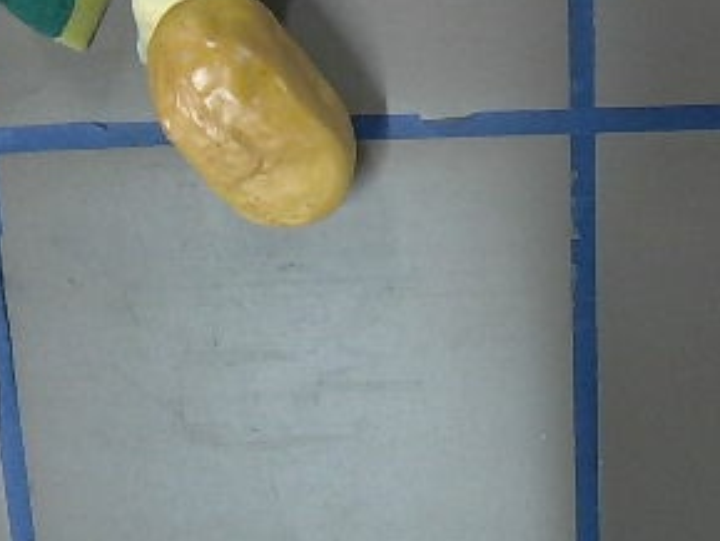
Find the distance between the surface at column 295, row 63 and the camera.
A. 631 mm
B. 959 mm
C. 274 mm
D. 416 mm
D. 416 mm

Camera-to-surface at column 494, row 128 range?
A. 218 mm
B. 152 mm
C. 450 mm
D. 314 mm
C. 450 mm

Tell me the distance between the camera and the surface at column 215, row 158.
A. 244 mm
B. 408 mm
B. 408 mm

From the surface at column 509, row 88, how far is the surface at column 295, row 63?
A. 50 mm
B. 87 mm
B. 87 mm

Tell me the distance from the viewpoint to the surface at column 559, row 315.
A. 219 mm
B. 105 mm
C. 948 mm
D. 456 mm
D. 456 mm

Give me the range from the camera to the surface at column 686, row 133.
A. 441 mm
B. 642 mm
A. 441 mm

